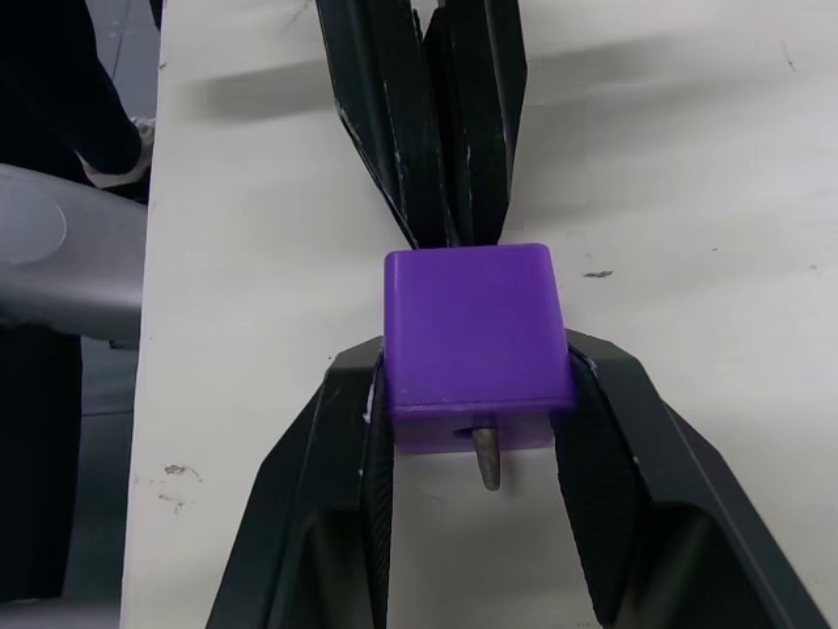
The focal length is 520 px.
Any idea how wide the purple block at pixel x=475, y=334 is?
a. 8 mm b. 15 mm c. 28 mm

c

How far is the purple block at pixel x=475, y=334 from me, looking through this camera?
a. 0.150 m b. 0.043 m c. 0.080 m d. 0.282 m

c

